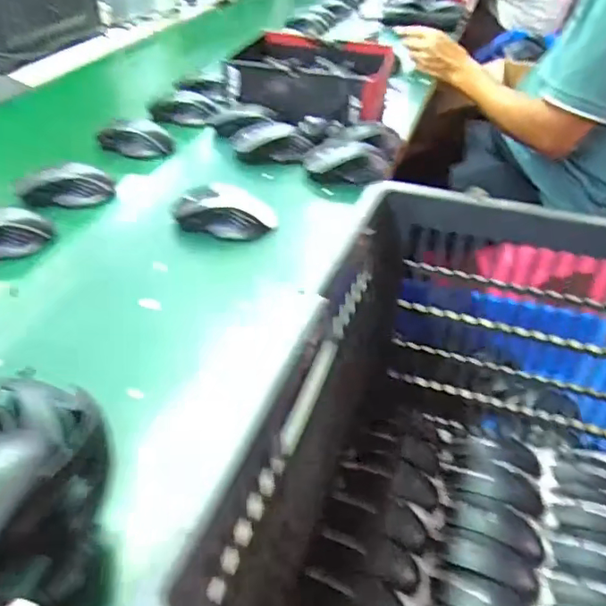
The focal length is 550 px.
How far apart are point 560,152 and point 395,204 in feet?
1.842

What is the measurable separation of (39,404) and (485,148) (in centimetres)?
105.9

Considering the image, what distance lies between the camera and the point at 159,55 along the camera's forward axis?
1.316 meters

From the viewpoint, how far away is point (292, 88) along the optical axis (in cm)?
83.8

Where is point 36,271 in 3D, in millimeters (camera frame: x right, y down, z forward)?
(-289, -34, 591)

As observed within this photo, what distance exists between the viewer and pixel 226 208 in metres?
0.609

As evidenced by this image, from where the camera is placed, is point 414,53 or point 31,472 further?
point 414,53

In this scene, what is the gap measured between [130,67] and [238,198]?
738 mm

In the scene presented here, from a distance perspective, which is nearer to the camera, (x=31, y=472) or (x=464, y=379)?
(x=31, y=472)

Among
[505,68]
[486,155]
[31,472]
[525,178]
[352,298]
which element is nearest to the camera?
[31,472]

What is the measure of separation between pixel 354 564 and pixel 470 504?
0.532 ft

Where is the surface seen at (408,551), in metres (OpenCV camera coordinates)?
(0.117, 0.278, 0.609)

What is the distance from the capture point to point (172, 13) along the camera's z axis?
137.5 centimetres

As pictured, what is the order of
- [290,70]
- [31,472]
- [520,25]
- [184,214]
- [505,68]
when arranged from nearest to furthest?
1. [31,472]
2. [184,214]
3. [290,70]
4. [505,68]
5. [520,25]

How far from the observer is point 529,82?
43.33 inches

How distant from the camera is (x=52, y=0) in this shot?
103.6 centimetres

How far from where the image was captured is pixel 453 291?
628mm

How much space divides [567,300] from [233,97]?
576 mm

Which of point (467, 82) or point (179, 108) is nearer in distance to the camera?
point (179, 108)

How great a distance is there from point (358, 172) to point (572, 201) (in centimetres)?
51.7

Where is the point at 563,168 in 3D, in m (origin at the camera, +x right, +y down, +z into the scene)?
(0.482, -0.249, 1.008)

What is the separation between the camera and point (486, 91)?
1.047 meters

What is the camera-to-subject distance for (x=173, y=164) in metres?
0.777
